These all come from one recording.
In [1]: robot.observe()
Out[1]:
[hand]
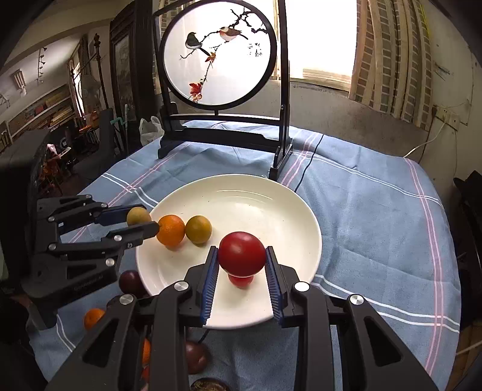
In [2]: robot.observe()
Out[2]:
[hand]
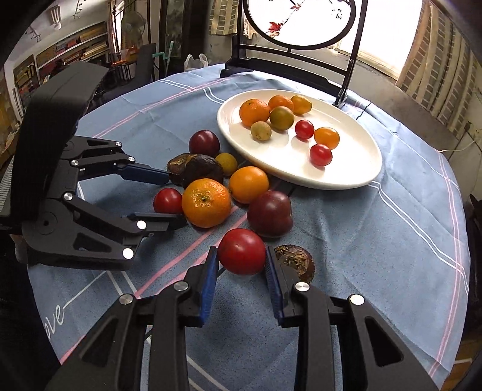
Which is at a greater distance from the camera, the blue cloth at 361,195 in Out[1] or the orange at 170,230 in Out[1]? blue cloth
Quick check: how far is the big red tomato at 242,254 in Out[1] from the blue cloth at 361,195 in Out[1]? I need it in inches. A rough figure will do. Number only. 13
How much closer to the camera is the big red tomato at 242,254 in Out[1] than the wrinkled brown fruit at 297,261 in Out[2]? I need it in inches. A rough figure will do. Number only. 1
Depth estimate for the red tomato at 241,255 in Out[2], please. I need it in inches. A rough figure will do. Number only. 4
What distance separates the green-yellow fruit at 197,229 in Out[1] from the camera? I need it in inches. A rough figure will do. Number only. 10
